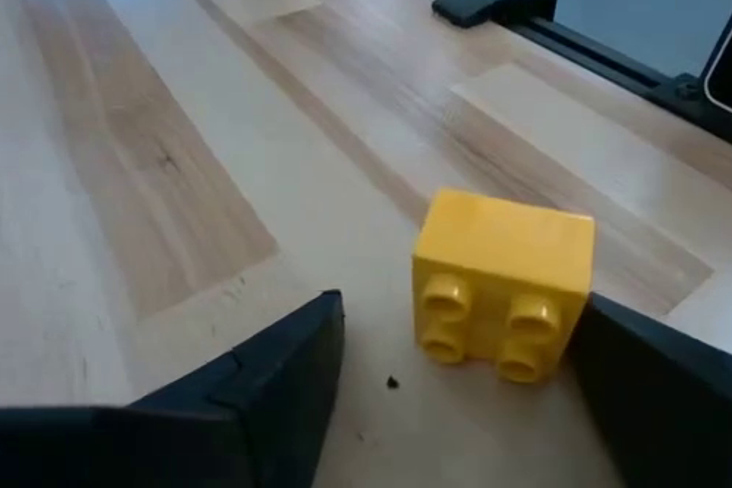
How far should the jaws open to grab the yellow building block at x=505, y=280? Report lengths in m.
around 0.030 m

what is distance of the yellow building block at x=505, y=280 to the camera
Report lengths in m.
around 0.082 m

